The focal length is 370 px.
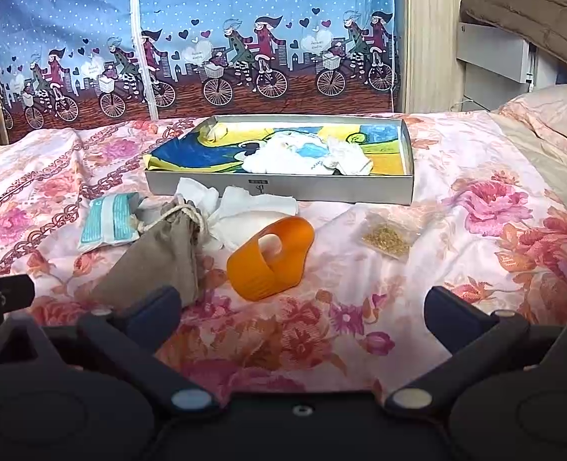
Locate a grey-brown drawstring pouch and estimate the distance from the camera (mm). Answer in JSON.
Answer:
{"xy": [157, 256], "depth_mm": 351}

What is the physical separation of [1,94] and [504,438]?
1797 mm

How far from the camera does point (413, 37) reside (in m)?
1.109

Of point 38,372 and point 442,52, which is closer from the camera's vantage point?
point 38,372

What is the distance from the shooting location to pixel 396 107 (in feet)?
4.196

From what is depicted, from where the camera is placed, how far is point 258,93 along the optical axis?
1.235 m

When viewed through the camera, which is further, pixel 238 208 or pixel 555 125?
pixel 555 125

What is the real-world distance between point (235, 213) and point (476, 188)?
0.327 m

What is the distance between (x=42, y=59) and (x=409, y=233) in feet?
4.799

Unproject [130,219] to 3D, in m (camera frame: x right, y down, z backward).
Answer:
(-0.181, -0.011, -0.416)

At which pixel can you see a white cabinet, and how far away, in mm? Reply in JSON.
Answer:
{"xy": [503, 50], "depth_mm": 836}

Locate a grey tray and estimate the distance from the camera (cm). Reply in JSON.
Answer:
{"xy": [282, 190], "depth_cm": 47.7}

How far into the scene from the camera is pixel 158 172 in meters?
0.519

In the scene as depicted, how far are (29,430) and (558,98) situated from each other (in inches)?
35.21

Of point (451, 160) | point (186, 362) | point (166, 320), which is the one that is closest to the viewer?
point (166, 320)

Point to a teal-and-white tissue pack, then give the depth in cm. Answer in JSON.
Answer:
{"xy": [110, 220], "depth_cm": 41.9}

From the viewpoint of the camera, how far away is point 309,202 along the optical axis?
46.7cm

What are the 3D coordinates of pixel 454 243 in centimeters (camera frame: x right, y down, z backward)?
(19.3, 1.5, -39.1)

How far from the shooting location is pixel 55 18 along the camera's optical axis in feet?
3.417

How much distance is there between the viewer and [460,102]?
122.8 centimetres

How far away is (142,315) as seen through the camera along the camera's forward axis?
0.104 meters
